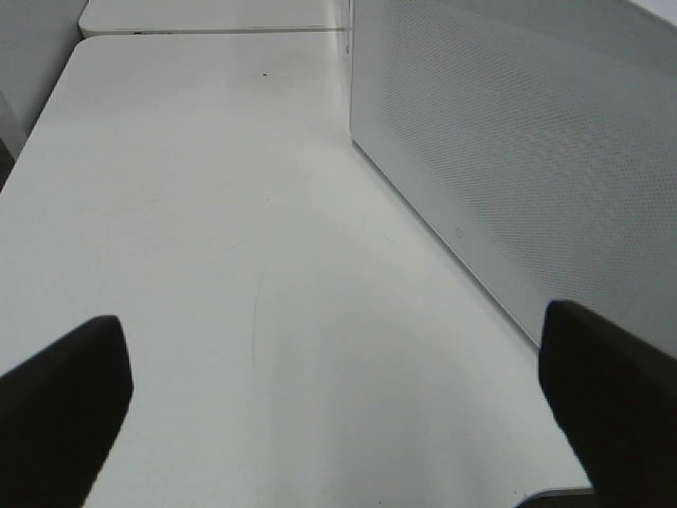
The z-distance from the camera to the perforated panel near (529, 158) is 330 mm.
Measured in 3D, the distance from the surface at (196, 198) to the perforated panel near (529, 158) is 315 mm.
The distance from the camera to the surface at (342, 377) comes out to 388 mm.
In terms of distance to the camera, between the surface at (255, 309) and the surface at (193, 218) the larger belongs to the surface at (193, 218).
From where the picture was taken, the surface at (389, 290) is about 439 mm away.
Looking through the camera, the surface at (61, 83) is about 636 mm away.
